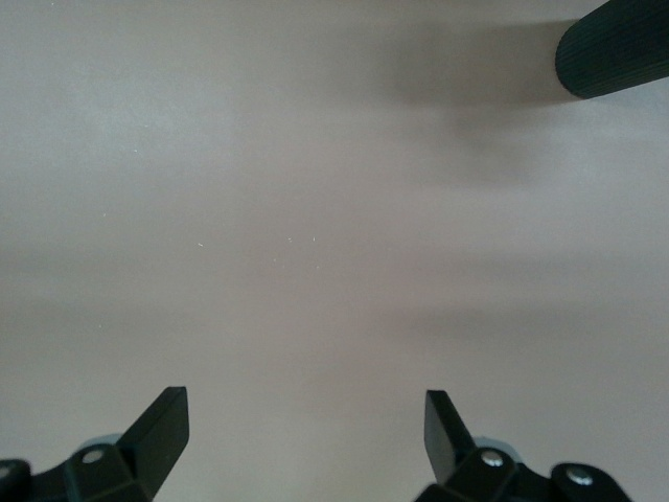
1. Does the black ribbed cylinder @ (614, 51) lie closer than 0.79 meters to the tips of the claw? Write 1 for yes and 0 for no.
1
